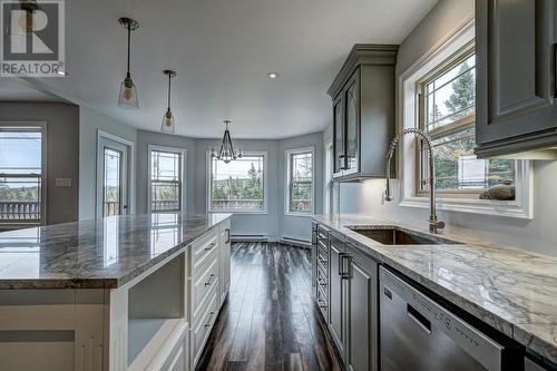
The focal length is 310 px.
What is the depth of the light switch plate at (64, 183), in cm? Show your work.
Edges: (55, 182), (71, 182)
True span ≈ 24.7 cm
Span in the image = 71 - 55 = 16 px
Depth = focal length * true span / span in the image = 310 * 24.7 / 16 = 478.6 cm
